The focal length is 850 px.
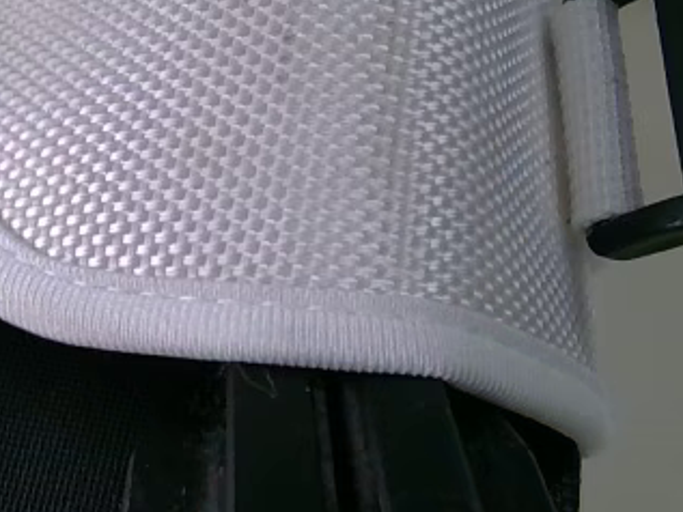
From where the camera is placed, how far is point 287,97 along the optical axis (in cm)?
7.6

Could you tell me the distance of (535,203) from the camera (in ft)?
0.290

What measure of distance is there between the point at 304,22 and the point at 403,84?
1.1 cm

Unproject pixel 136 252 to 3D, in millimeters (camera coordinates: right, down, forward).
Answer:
(-18, 0, 72)

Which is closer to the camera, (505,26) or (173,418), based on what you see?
(173,418)

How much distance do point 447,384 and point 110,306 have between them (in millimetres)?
28

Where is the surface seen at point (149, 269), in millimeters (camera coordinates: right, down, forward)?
(-16, 1, 71)

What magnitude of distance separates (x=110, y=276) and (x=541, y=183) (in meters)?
0.046

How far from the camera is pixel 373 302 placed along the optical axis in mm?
70

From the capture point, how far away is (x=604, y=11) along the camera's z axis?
0.104 meters

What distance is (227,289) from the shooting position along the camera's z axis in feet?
0.228

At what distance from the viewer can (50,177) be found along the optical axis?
7.6 cm

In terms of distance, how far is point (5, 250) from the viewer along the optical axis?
75 mm

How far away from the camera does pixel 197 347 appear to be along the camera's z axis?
0.220ft

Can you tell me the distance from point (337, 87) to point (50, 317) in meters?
0.033

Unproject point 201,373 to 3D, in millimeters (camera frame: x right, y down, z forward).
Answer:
(-11, 9, 68)

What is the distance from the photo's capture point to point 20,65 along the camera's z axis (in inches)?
3.20

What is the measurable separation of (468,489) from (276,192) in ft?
0.093

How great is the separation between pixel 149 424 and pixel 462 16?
0.050 meters
